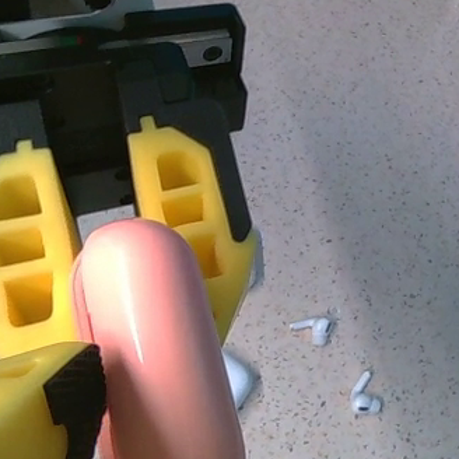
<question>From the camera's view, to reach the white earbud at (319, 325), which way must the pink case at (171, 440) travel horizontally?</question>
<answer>right</answer>
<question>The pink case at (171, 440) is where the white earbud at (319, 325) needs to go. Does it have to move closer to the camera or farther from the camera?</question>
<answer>closer</answer>
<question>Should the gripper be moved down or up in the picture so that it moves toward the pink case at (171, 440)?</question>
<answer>down</answer>
